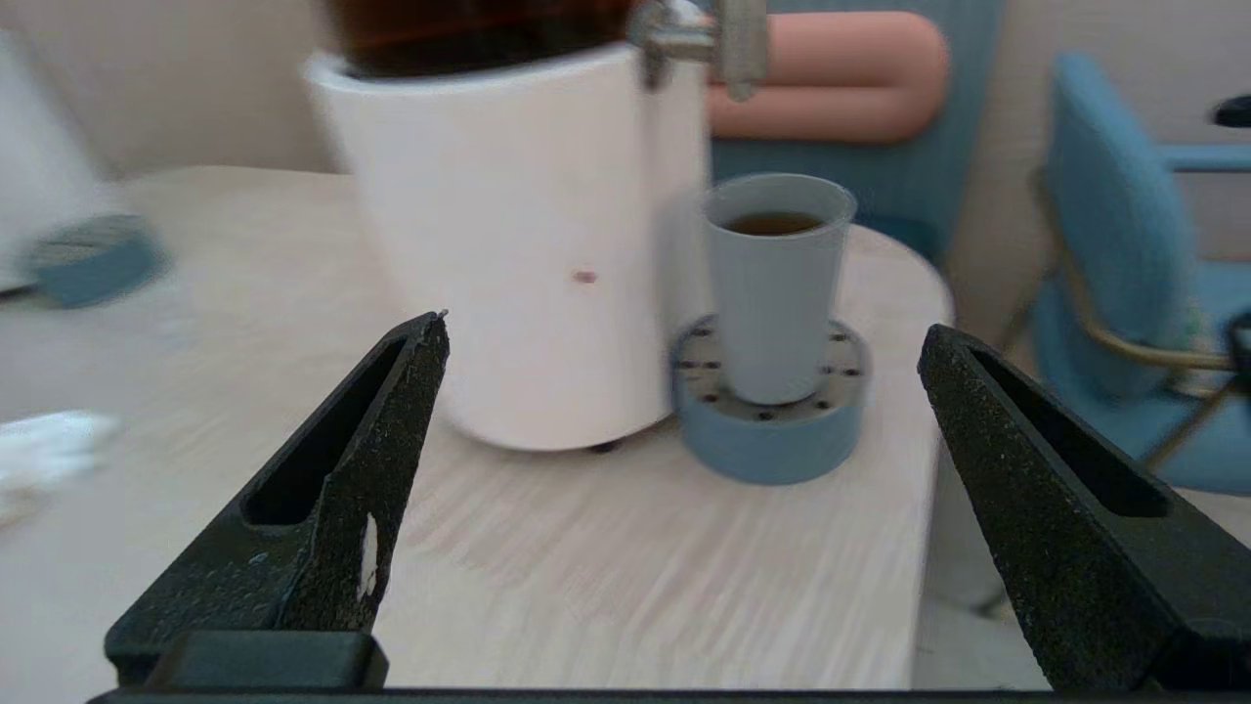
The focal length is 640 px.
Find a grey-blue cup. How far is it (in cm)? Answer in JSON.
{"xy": [775, 270], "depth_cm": 32.2}
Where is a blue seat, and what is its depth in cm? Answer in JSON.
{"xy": [1127, 226], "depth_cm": 66.6}
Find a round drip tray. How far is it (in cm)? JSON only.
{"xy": [766, 443], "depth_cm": 37.1}
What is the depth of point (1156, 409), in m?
0.757
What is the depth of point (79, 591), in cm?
42.1
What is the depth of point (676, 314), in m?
0.411
